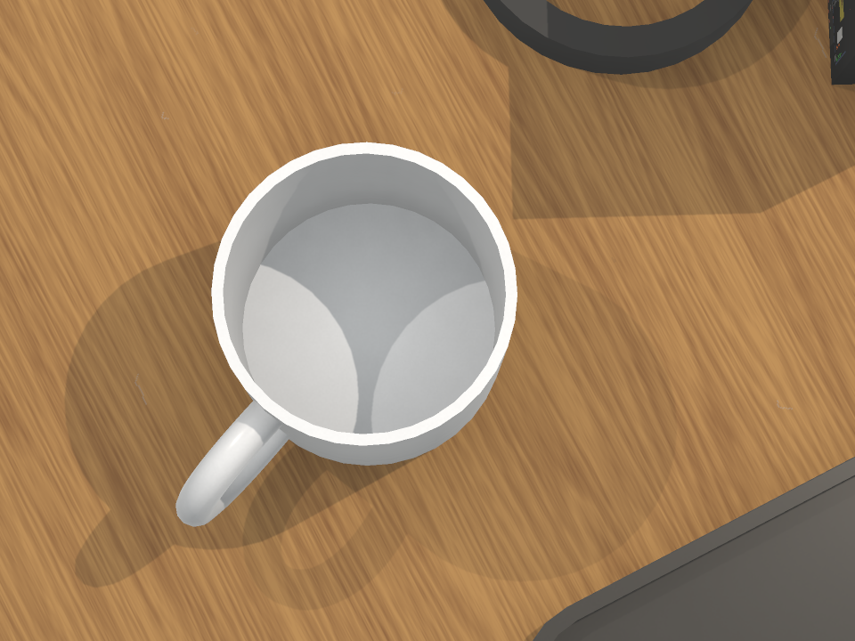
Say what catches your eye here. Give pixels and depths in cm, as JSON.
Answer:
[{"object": "mug", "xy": [354, 314], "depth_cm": 76.2}]

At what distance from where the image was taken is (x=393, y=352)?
2.496 feet

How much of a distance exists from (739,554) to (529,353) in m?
0.084

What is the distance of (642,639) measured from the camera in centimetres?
75.3

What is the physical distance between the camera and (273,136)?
2.533 ft

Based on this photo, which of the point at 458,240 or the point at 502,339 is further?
the point at 458,240

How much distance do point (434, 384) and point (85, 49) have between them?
0.471 ft

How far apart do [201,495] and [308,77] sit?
0.481ft

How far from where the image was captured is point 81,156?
771 mm

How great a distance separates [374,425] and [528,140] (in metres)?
0.096

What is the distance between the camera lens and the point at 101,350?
2.508 feet

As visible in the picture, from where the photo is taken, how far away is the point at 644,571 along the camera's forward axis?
0.747 metres

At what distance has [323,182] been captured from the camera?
717 millimetres

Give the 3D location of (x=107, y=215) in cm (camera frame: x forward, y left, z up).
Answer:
(76.9, 9.4, 3.1)

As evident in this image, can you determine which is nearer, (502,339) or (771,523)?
(502,339)

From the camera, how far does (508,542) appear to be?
75.9cm

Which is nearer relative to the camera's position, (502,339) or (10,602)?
(502,339)

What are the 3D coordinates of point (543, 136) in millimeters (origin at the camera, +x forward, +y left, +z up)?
(773, -34, 54)
